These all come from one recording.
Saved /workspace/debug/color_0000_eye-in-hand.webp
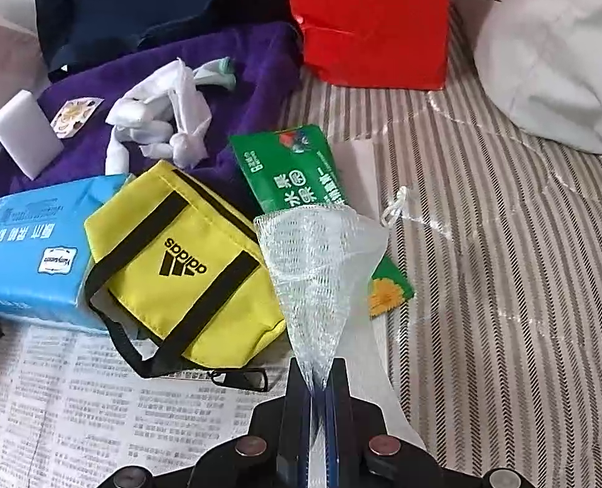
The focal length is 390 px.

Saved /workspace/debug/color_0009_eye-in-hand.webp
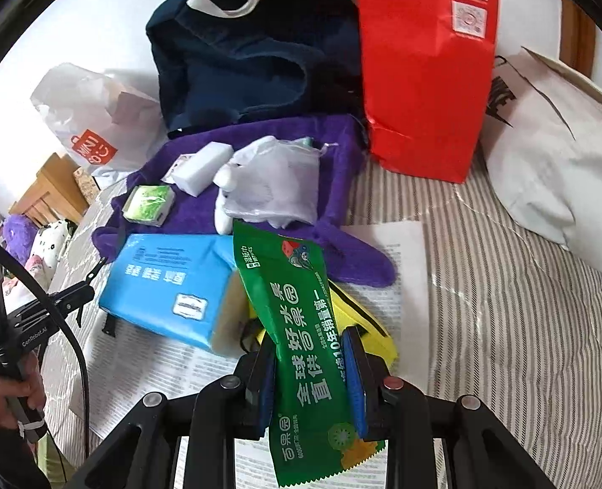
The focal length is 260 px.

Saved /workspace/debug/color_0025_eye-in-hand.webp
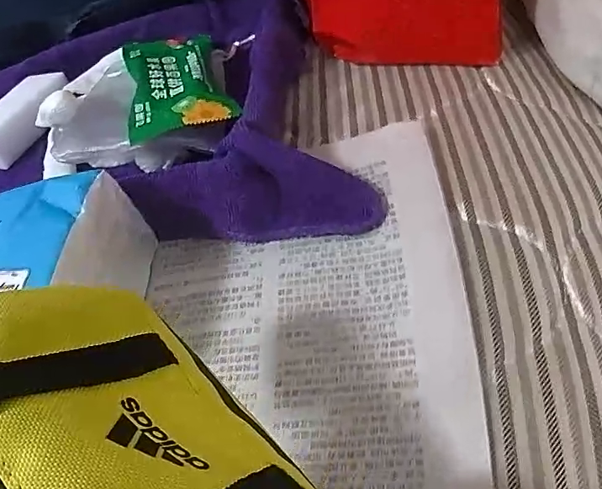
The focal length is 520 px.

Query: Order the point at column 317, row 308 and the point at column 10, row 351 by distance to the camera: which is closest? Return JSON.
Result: {"result": "point at column 10, row 351"}
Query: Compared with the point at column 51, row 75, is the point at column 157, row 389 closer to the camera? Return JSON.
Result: {"result": true}
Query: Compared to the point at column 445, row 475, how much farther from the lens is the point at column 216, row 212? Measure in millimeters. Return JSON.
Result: {"result_mm": 75}
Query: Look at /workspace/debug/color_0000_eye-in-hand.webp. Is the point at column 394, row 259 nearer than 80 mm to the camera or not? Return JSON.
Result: {"result": false}
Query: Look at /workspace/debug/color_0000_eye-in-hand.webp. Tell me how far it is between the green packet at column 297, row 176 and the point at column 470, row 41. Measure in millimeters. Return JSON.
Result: {"result_mm": 210}
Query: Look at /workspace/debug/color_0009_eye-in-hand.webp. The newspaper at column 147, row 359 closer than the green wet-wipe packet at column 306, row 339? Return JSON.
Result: {"result": false}
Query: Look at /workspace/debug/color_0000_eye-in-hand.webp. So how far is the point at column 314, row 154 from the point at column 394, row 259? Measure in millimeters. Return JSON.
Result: {"result_mm": 75}
